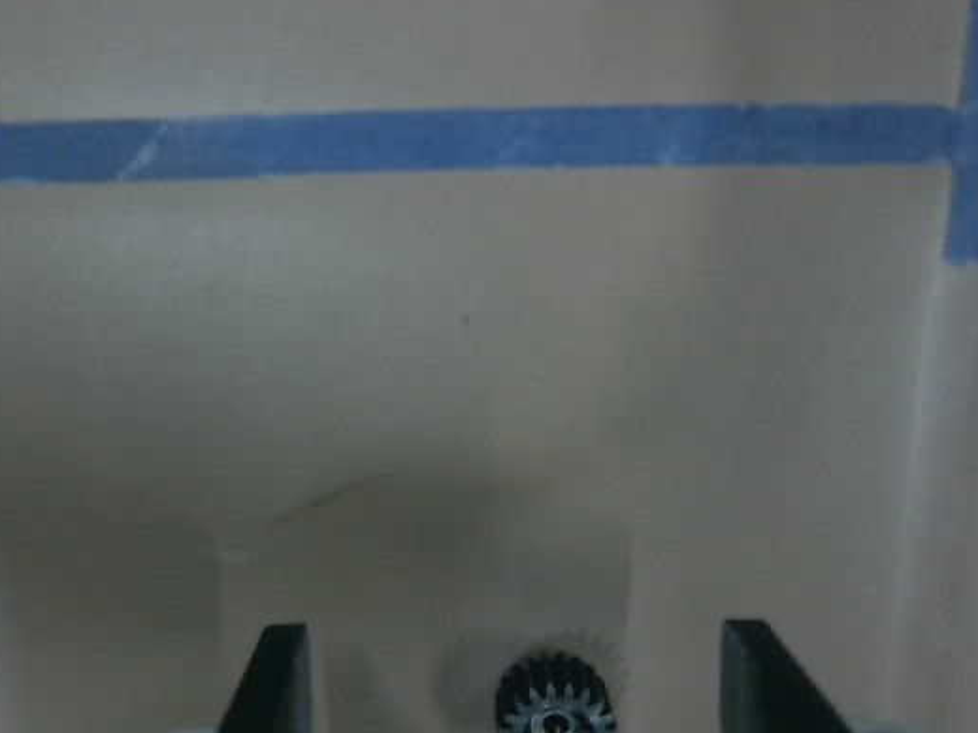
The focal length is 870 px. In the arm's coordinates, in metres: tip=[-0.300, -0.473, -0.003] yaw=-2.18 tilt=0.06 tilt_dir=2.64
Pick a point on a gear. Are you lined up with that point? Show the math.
Gear: at (554, 713)
Going straight down, the gripper lands at: (510, 646)
Offset right in the picture ≈ 0.007 m
Offset up in the picture ≈ -0.011 m
Picture right, in the arm's axes = (cos(yaw), sin(yaw)) = (cos(-2.18), sin(-2.18)) = (-0.572, -0.820)
Picture up, in the arm's axes = (-sin(yaw), cos(yaw)) = (0.820, -0.572)
Move = offset right * picture right + offset up * picture up = 0.007 * (-0.572, -0.820) + (-0.011) * (0.820, -0.572) = (-0.013, 0.001) m
Target = tip + move = (-0.300, -0.473) + (-0.013, 0.001) = (-0.313, -0.472) m
Distance to move = sqrt((-0.013)^2 + 0.001^2) = 0.013 m
Lined up (within 0.02 m)? 0.013 < 0.02, so yes
